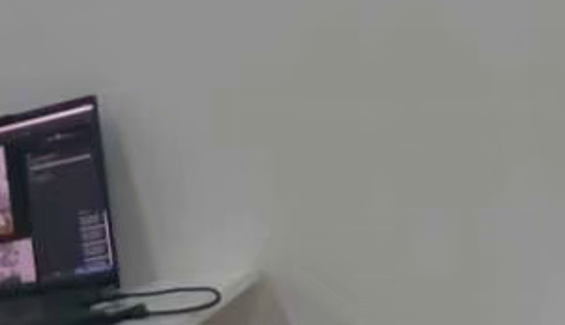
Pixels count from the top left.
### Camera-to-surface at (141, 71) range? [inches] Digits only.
32.8

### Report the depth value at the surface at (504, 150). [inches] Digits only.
26.6

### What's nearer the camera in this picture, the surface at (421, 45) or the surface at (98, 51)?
surface at (421, 45)

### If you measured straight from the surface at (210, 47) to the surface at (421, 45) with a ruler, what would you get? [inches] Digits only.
10.5

